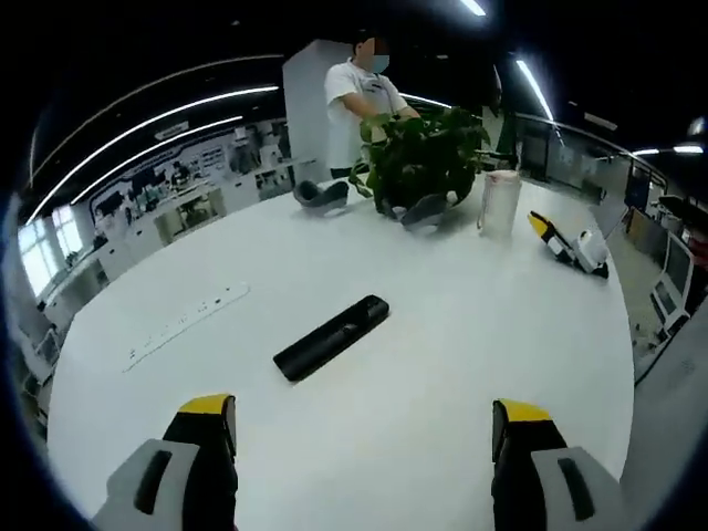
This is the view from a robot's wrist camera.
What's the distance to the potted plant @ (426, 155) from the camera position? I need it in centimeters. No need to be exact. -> 46 cm.
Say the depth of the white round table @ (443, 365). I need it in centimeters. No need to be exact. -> 22 cm.
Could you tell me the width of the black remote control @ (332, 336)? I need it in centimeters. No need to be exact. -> 4 cm.
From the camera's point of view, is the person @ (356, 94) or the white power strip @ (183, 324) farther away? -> The person.
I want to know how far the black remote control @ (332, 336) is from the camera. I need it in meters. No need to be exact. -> 0.25 m.
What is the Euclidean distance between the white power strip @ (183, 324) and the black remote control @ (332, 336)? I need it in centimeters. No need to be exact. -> 27 cm.
